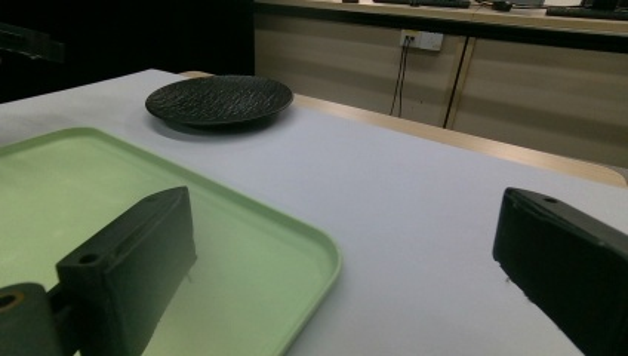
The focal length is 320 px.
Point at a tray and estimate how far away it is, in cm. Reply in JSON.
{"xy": [224, 223], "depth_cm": 26.3}
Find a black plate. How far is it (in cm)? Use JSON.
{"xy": [216, 100], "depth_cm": 49.5}
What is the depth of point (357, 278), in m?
0.225
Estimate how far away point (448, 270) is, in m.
0.232
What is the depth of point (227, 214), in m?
0.272
